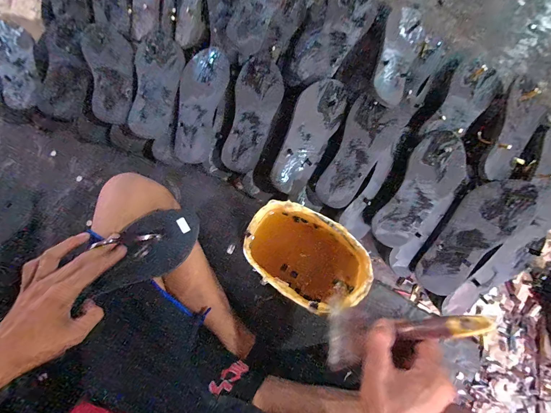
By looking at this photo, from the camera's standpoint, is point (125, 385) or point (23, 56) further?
point (23, 56)

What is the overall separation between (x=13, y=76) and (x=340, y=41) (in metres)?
0.643

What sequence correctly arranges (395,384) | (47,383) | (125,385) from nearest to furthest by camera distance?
(395,384)
(47,383)
(125,385)

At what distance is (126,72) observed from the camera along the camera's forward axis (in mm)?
575

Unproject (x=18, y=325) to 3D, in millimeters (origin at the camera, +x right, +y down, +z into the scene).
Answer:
(-289, 134, 318)

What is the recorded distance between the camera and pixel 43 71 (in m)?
0.574

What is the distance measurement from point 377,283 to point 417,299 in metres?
0.075

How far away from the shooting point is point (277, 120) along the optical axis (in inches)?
21.68

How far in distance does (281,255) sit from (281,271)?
0.026 metres

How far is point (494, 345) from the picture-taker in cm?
50.7

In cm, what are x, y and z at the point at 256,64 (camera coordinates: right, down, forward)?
(-3.9, -28.9, 57.6)

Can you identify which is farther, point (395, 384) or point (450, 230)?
point (450, 230)

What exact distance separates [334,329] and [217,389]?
0.608 ft

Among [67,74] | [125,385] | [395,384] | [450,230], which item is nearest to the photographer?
[395,384]

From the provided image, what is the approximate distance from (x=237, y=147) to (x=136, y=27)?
0.369m

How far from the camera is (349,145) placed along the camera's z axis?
21.01 inches

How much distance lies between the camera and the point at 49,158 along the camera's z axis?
2.014ft

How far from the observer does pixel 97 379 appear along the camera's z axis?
36.5 cm

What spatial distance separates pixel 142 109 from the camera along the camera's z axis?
0.567 metres

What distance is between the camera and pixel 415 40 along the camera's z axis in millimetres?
573

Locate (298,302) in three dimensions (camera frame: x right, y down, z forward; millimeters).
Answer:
(33, 137, 405)

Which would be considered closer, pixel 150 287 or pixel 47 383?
pixel 47 383

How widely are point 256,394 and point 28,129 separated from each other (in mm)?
684
